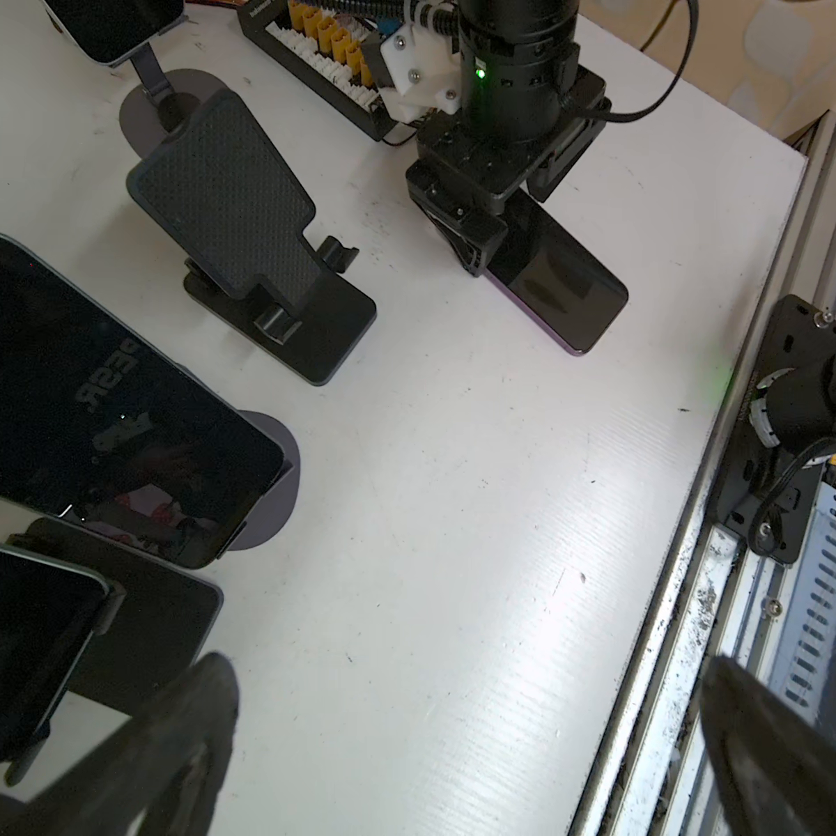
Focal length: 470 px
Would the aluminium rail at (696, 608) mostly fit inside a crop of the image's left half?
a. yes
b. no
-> b.
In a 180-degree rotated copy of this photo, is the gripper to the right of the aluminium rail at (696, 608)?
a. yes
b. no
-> a.
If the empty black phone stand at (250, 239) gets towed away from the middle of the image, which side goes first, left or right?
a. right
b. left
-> b.
